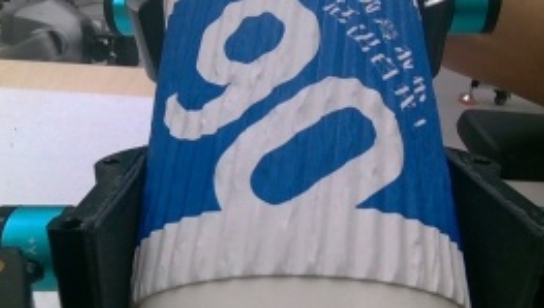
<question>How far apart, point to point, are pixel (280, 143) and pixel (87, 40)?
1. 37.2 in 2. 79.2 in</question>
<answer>2</answer>
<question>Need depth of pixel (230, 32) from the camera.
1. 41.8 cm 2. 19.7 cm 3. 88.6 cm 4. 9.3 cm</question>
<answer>4</answer>
